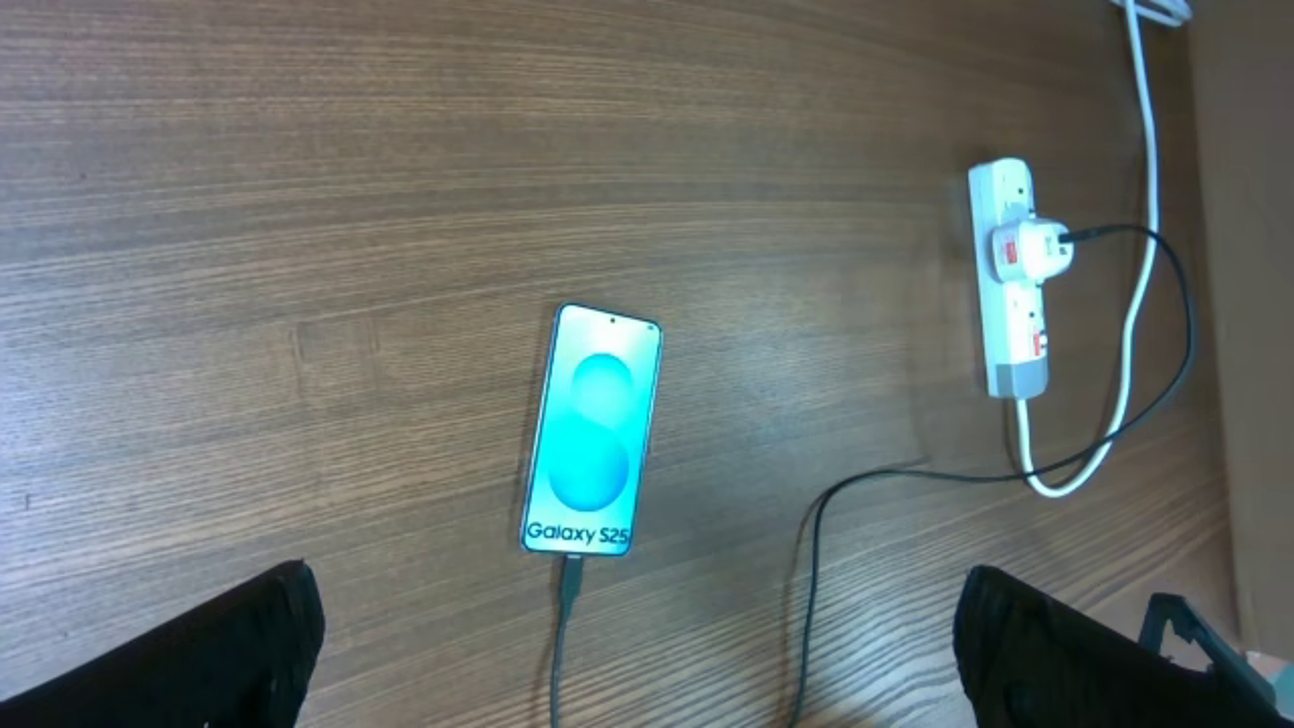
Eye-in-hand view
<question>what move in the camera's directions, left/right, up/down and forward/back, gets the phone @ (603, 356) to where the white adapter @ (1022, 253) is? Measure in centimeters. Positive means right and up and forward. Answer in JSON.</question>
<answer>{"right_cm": 32.3, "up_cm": 8.4, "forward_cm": 12.5}</answer>
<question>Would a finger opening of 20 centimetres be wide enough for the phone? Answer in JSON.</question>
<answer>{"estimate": true}</answer>
